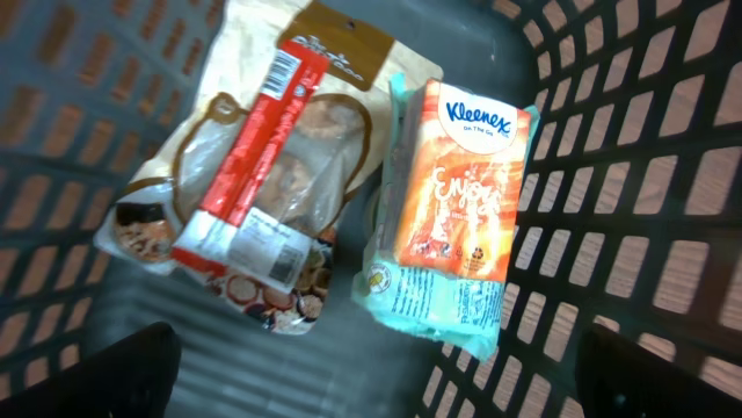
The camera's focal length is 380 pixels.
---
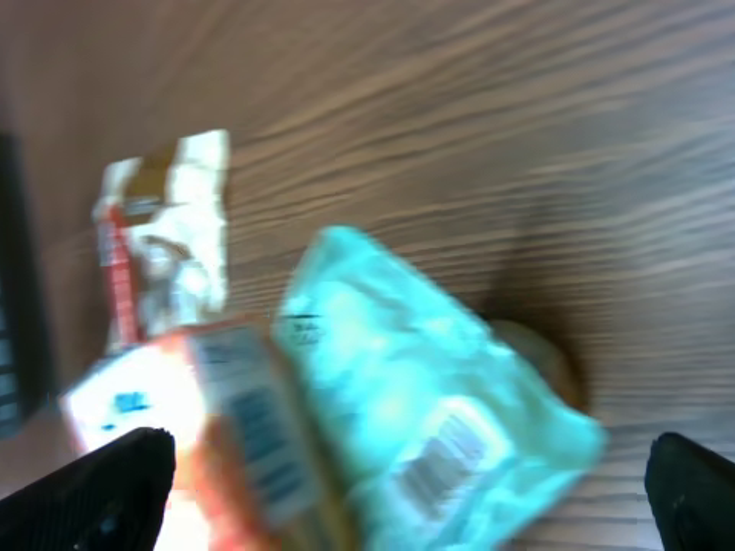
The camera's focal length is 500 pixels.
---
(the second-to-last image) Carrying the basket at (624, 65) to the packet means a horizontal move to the left in the frame.
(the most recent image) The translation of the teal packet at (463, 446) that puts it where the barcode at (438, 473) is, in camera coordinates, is 0.2 inches left, 0.3 inches down and 0.1 inches forward.
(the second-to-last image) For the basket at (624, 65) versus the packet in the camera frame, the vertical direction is up.
